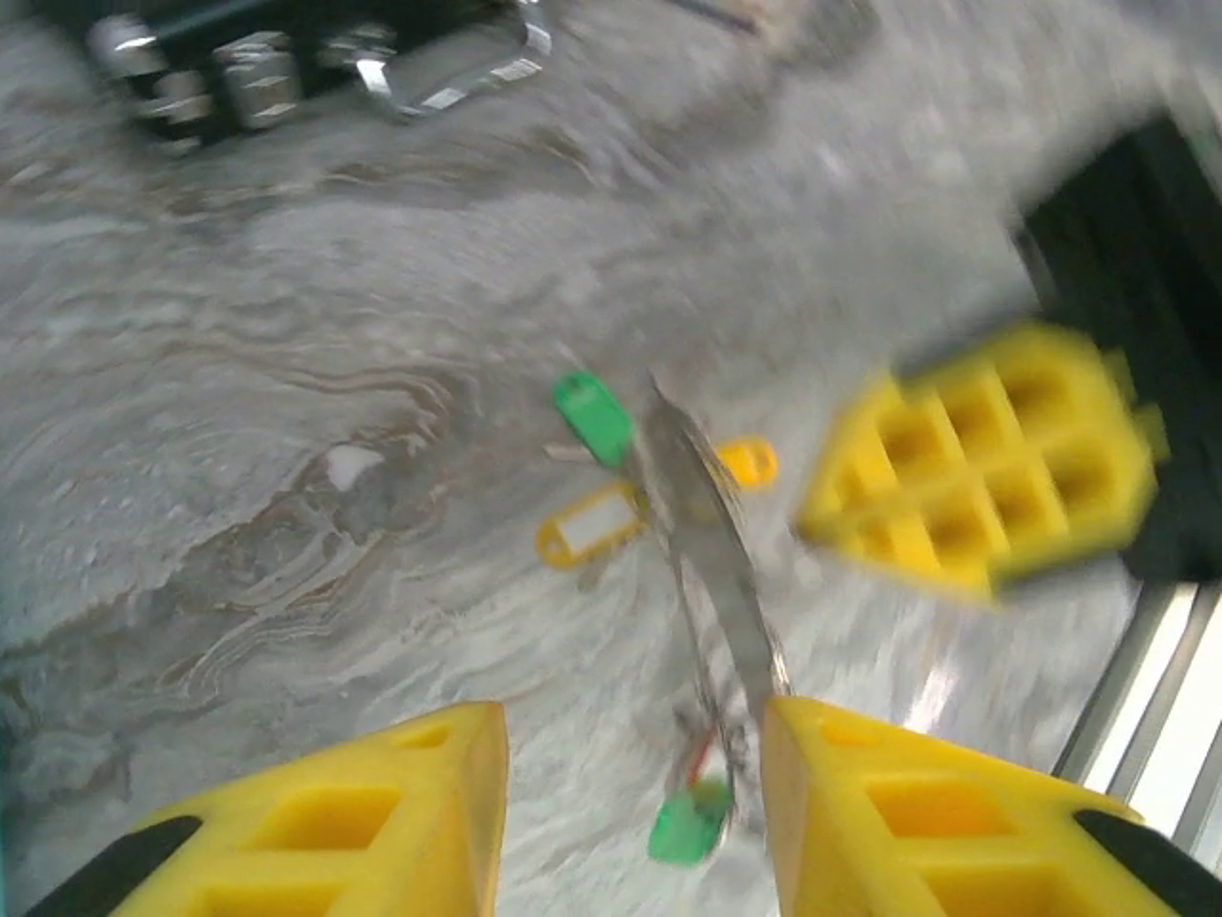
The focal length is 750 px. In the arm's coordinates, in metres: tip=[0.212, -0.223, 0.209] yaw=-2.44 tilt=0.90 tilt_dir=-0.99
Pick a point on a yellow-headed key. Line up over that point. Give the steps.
Yellow-headed key: pixel (589, 526)
Spot straight below the gripper: (547, 791)
Error right in the picture ≈ 0.012 m
Error up in the picture ≈ 0.100 m
Picture right, in the arm's axes = (cos(yaw), sin(yaw)) = (cos(-2.44), sin(-2.44)) = (-0.764, -0.645)
Picture up, in the arm's axes = (-sin(yaw), cos(yaw)) = (0.645, -0.764)
Move = error right * picture right + error up * picture up = 0.012 * (-0.764, -0.645) + 0.100 * (0.645, -0.764) = (0.055, -0.084) m
New position = tip + move = (0.212, -0.223) + (0.055, -0.084) = (0.267, -0.307) m
Distance to move = sqrt(0.055^2 + (-0.084)^2) = 0.100 m
Lined up to begin with (within 0.02 m)? 0.100 >= 0.02, so no
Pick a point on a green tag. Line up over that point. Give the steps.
Green tag: pixel (596, 419)
Spot straight below the gripper: (547, 791)
Error right in the picture ≈ 0.015 m
Error up in the picture ≈ 0.147 m
Picture right, in the arm's axes = (cos(yaw), sin(yaw)) = (cos(-2.44), sin(-2.44)) = (-0.764, -0.645)
Picture up, in the arm's axes = (-sin(yaw), cos(yaw)) = (0.645, -0.764)
Move = error right * picture right + error up * picture up = 0.015 * (-0.764, -0.645) + 0.147 * (0.645, -0.764) = (0.083, -0.122) m
New position = tip + move = (0.212, -0.223) + (0.083, -0.122) = (0.295, -0.345) m
Distance to move = sqrt(0.083^2 + (-0.122)^2) = 0.148 m
Lined up to begin with (within 0.02 m)? 0.148 >= 0.02, so no
